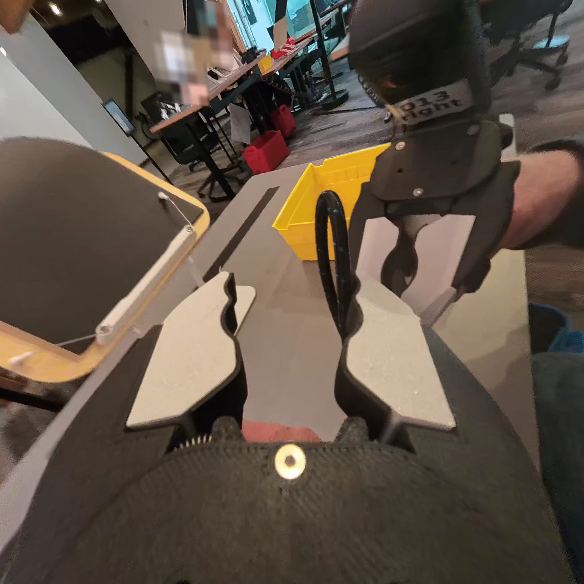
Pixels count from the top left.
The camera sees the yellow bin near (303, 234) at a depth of 43.1 centimeters.
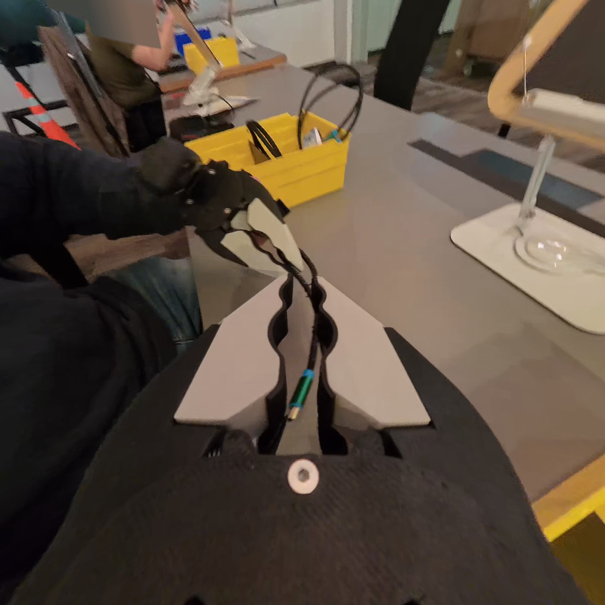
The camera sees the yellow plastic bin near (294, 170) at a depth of 46.6 centimeters.
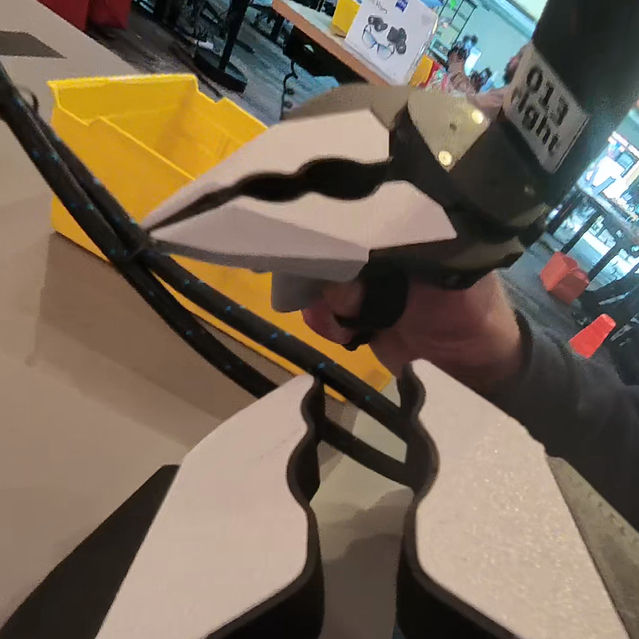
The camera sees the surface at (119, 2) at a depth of 335.1 centimeters.
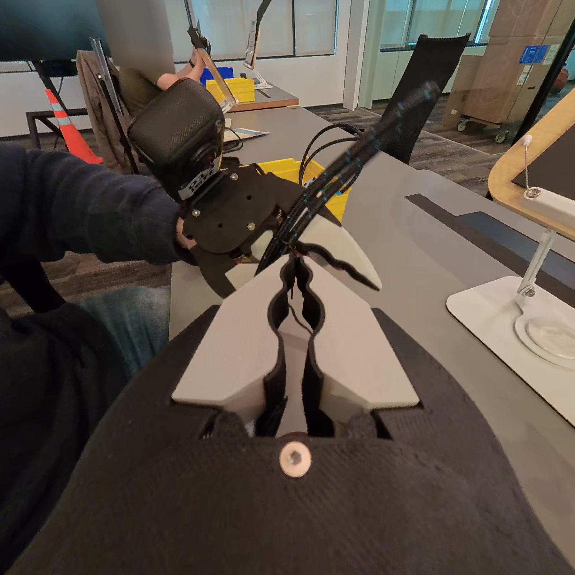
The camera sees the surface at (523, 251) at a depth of 47.5 centimeters.
